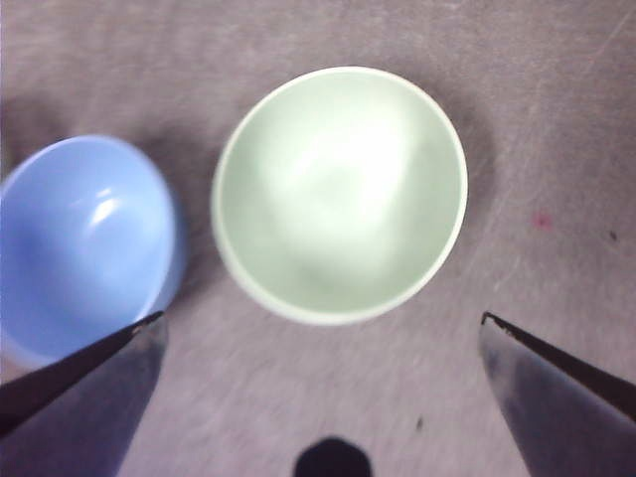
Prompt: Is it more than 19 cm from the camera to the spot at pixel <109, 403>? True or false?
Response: false

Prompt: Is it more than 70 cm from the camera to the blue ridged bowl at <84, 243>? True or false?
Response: false

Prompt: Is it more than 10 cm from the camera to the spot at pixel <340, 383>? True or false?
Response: true

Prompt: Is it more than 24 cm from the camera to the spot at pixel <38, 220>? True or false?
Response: true

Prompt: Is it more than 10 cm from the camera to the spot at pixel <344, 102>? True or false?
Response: true

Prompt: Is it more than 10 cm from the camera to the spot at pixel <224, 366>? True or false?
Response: true

